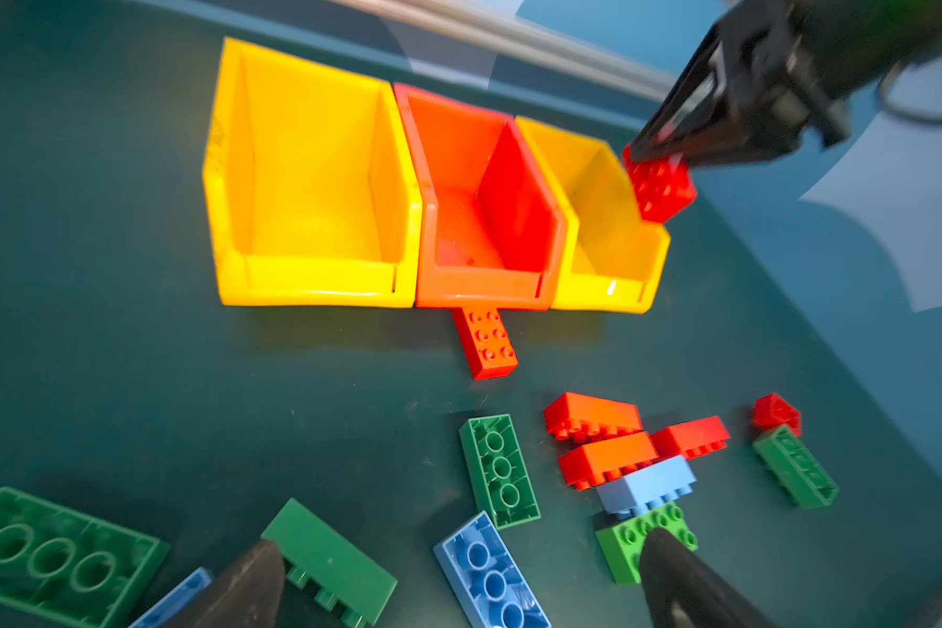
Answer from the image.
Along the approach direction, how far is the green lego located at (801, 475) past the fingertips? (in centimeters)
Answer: I'd say 16.9 centimeters.
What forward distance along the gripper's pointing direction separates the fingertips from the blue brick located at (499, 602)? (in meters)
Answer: Estimated 0.050 meters.
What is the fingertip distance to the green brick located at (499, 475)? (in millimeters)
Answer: The gap is 131 millimeters.
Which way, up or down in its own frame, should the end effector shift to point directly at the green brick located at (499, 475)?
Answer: Move the gripper down.
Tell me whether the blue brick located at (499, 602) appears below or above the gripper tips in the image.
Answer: In the image, the blue brick located at (499, 602) is below the gripper tips.
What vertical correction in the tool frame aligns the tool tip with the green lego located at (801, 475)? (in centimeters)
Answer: Shift 15.0 centimeters down.
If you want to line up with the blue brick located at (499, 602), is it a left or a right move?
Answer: I'd say right.
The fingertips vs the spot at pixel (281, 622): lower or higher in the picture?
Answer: The fingertips are higher in the picture.
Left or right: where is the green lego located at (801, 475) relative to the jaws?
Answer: Hmm, right.
